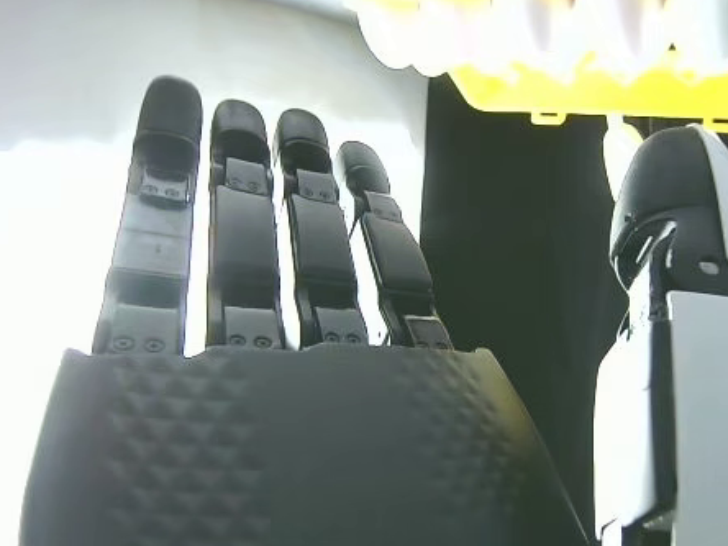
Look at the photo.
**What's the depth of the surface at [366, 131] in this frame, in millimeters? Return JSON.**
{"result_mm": 550}

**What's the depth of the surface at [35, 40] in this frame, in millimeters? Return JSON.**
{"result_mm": 359}

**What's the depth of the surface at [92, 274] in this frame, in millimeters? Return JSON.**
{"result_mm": 397}

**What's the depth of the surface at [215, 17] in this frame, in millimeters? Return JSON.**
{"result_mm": 439}

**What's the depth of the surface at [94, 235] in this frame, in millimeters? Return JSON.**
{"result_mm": 395}

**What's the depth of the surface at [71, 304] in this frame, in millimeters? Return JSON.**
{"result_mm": 390}

